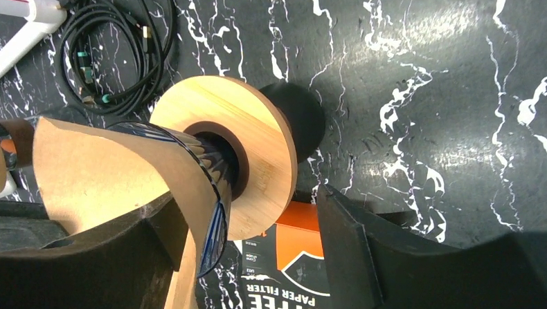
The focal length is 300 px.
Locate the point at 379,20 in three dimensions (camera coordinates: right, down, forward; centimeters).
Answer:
(9.6, -12.2, 27.3)

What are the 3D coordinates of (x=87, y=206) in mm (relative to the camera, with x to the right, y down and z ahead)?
(-96, 27, 152)

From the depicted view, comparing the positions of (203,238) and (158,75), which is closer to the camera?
(203,238)

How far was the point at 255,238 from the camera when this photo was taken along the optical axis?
1.067ft

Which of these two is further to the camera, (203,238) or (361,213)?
(203,238)

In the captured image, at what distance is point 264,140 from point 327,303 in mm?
213

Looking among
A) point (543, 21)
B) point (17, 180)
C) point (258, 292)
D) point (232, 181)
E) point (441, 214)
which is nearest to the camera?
point (232, 181)

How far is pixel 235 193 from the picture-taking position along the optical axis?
0.688 feet

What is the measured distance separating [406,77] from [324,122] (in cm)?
8.8

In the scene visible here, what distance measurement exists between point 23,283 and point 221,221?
0.327 feet

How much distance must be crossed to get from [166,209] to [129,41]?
36.1 cm

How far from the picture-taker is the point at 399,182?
30.4 centimetres

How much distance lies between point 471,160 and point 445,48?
10.3 cm

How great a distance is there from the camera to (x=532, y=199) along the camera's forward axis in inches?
10.30

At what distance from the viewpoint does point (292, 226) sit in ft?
1.002

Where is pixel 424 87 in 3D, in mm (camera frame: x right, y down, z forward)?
(137, -61, 273)

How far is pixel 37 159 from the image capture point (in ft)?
0.464

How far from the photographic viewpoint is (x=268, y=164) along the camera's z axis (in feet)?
0.632

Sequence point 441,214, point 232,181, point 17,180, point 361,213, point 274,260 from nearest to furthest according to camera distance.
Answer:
point 361,213
point 232,181
point 441,214
point 274,260
point 17,180

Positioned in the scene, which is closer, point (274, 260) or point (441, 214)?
point (441, 214)

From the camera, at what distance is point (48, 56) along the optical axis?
1.544 feet

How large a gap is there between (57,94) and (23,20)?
0.415 feet

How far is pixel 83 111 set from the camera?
0.469 m
